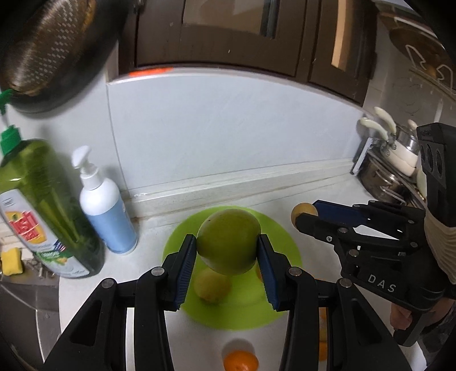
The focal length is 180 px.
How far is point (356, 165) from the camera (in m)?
0.51
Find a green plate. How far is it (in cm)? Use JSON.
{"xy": [246, 308], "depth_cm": 20.4}
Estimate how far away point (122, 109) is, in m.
0.19
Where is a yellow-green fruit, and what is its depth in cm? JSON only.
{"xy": [228, 235], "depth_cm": 10.2}
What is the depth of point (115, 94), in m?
0.17
